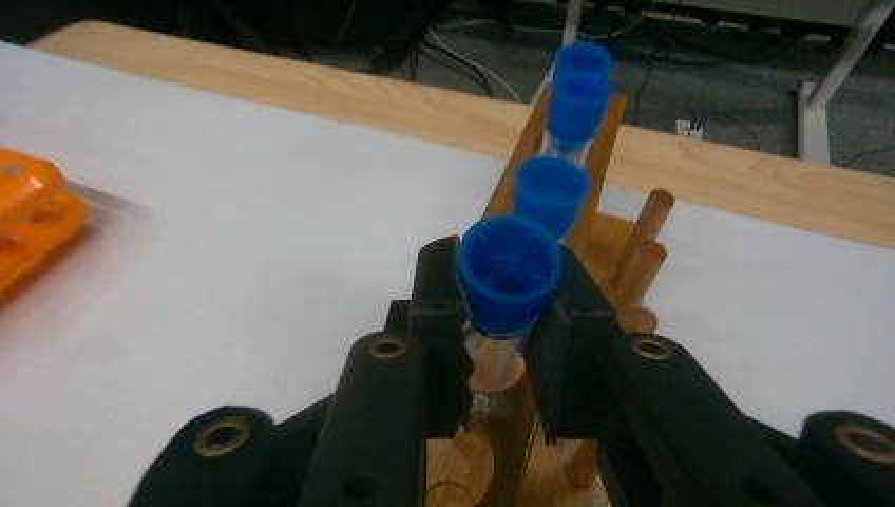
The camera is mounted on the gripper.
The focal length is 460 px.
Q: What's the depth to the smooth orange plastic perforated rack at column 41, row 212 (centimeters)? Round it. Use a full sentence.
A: The smooth orange plastic perforated rack at column 41, row 212 is at a depth of 24 centimeters.
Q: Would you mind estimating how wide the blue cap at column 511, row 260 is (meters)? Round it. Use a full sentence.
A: A grasp on the blue cap at column 511, row 260 requires a jaw opening of about 0.02 meters.
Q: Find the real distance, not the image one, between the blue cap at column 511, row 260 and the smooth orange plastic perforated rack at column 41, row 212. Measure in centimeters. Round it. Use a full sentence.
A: The distance of the blue cap at column 511, row 260 from the smooth orange plastic perforated rack at column 41, row 212 is about 27 centimeters.
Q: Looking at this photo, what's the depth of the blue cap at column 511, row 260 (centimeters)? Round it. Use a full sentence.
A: The blue cap at column 511, row 260 has a depth from the camera of 9 centimeters.
